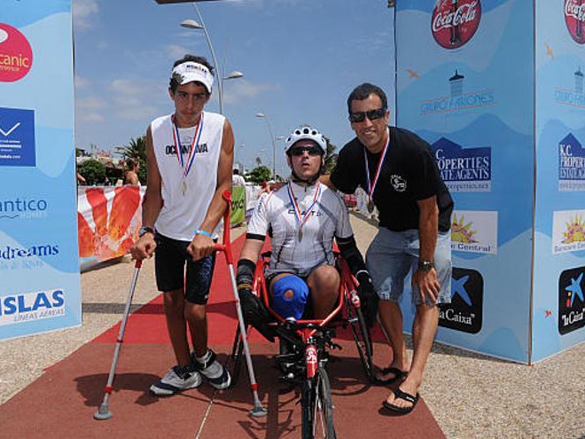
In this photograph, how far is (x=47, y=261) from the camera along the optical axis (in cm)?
467

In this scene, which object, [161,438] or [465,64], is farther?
[465,64]

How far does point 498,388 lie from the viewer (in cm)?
341

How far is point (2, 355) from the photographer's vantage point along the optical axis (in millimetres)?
4017

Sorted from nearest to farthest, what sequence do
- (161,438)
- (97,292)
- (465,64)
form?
1. (161,438)
2. (465,64)
3. (97,292)

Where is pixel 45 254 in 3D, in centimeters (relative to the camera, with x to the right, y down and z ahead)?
(-244, 35, 465)

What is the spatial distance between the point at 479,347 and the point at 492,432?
1.35 meters

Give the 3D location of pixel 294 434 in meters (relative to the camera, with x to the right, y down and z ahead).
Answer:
(0.01, 1.22, 2.75)

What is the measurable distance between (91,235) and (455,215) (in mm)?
6365

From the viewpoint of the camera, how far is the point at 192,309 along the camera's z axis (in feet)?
10.4

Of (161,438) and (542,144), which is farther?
(542,144)

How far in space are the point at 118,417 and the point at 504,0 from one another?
4.00 metres

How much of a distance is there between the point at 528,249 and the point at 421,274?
1.11 meters

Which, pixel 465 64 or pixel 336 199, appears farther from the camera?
pixel 465 64

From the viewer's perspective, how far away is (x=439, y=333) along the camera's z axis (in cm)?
439

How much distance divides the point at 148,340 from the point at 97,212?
4.64 m

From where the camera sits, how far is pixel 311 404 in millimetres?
2359

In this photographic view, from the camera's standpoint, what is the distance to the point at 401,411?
301 centimetres

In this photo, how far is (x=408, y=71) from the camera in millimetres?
4392

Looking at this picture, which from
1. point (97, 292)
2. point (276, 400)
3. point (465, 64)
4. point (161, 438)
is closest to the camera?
point (161, 438)

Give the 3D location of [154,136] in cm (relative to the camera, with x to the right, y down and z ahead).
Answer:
(-91, -55, 313)

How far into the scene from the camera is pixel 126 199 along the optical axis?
964cm

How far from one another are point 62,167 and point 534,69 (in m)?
4.24
